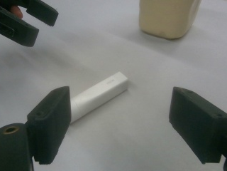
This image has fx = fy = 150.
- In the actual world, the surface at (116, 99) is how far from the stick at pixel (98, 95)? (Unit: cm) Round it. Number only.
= 3
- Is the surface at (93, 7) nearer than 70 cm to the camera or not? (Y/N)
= Y
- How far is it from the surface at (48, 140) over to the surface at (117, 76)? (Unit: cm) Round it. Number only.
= 14
